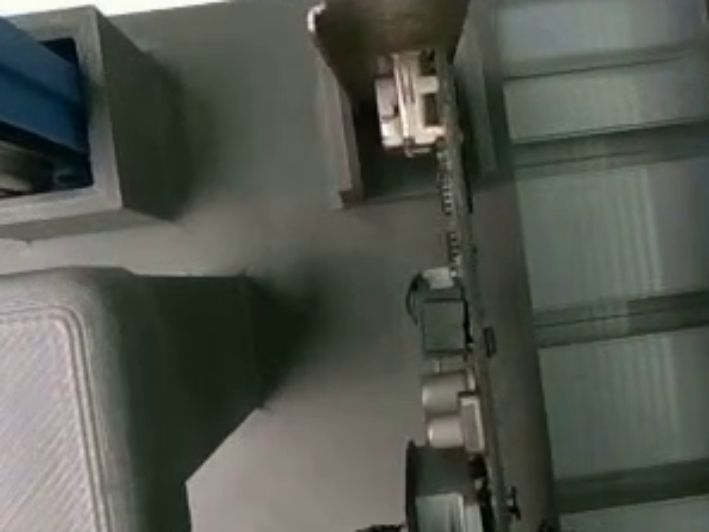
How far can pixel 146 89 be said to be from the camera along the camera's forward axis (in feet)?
0.65

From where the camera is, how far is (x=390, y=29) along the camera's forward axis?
11.6cm

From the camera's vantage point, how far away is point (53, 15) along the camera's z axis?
17.6 cm

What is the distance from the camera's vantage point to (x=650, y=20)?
215mm

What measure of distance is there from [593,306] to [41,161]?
0.12 m

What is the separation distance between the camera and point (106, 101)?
6.91 inches

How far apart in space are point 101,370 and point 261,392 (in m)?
0.14

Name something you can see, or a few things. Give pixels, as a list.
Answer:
- gpu (457, 304)

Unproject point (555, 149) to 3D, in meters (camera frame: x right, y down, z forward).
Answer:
(0.047, -0.027, 0.217)

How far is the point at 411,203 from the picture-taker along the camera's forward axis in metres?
0.21

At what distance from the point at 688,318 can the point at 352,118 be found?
95 mm

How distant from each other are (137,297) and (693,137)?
0.17m

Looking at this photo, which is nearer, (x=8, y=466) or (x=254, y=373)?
(x=8, y=466)

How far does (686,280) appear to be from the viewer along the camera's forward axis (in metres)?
0.21

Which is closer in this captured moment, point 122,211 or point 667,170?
point 122,211

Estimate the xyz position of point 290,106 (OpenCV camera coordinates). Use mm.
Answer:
(-14, -36, 214)

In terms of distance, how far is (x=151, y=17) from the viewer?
0.22m

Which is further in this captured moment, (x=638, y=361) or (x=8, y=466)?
(x=638, y=361)
